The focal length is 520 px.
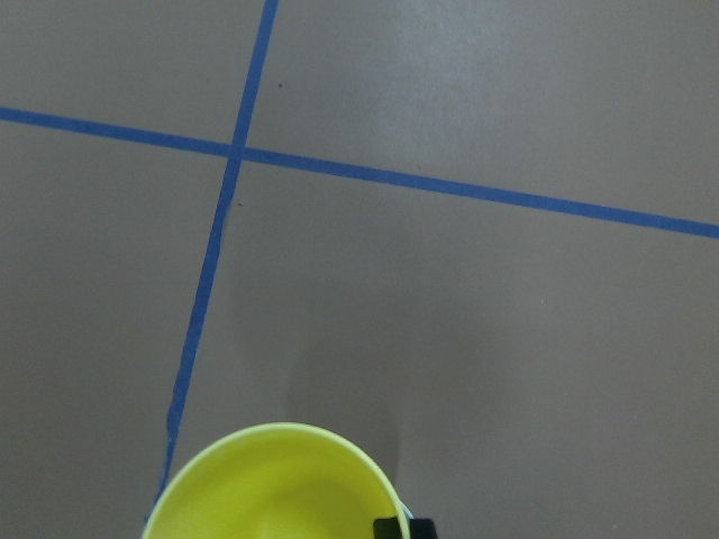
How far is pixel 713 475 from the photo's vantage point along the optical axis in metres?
0.354

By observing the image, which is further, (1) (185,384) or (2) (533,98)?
(2) (533,98)

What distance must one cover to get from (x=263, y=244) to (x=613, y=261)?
0.828ft

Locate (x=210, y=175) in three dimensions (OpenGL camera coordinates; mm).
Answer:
(-108, 67, -376)

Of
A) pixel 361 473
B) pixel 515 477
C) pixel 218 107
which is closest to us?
pixel 361 473

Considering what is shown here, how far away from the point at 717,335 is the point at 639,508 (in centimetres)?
13.3

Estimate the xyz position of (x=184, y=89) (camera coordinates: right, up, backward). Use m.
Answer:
(-0.130, 0.133, -0.385)

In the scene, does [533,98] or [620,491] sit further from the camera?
[533,98]

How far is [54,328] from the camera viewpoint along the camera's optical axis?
357 millimetres

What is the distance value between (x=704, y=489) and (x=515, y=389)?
0.145 meters

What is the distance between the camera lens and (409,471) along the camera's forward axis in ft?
1.144

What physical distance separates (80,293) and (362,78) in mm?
256

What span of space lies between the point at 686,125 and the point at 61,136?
0.466m

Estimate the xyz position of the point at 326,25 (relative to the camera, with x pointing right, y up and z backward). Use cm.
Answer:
(-2.6, 18.5, -39.6)

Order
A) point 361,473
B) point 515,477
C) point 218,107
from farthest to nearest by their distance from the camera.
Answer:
point 218,107, point 515,477, point 361,473

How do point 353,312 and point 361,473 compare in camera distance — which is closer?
point 361,473

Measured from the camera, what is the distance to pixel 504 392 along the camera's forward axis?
35.8cm

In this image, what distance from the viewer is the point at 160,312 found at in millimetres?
360

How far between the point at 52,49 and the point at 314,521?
15.06 inches

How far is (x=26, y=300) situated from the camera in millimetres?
360

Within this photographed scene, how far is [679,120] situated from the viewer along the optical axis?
39.1 cm

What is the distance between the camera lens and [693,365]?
36.4 centimetres

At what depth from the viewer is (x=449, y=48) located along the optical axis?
15.56 inches
